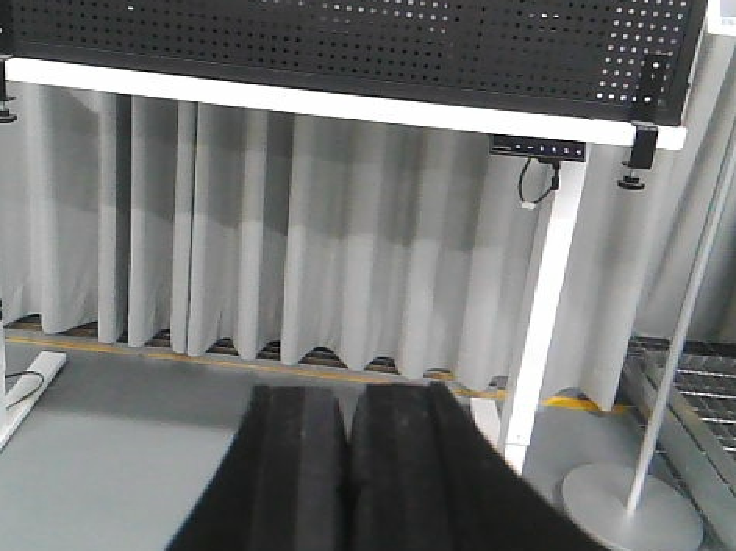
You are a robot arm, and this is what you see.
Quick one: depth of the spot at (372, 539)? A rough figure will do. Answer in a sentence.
From the viewpoint of this photo, the spot at (372, 539) is 8 centimeters away.
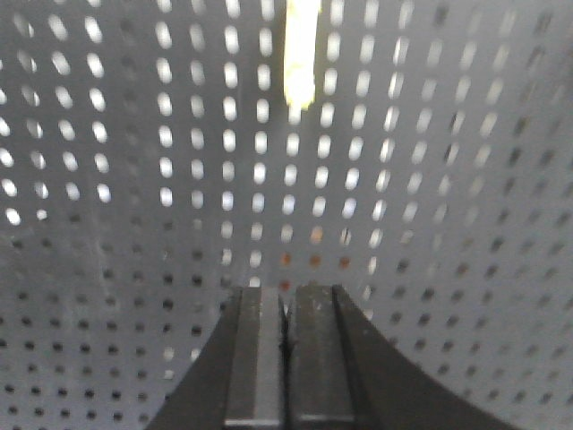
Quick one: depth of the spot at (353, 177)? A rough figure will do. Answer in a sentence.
From the viewpoint of this photo, the spot at (353, 177) is 23 centimeters away.
